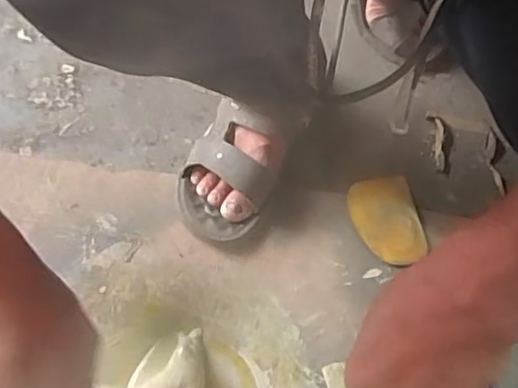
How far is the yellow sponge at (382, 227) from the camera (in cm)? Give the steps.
Edge pixels: (371, 178), (403, 267)
True span ~ 9.8 cm
Apparent span = sqrt((403 - 371)**2 + (267 - 178)**2) = 95 px
Focal length ~ 550 px
Depth = focal length * true span / apparent span = 550 * 9.8 / 95 = 56.7 cm
